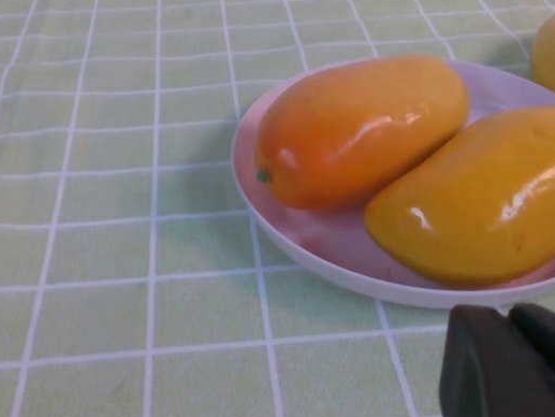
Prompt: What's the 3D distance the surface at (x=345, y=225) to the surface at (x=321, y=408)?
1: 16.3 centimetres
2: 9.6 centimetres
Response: 2

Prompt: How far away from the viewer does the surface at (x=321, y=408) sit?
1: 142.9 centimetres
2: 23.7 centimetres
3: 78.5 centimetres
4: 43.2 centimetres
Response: 2

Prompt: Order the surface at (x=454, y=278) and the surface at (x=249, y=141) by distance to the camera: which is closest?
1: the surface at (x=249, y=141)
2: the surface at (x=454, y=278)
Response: 2

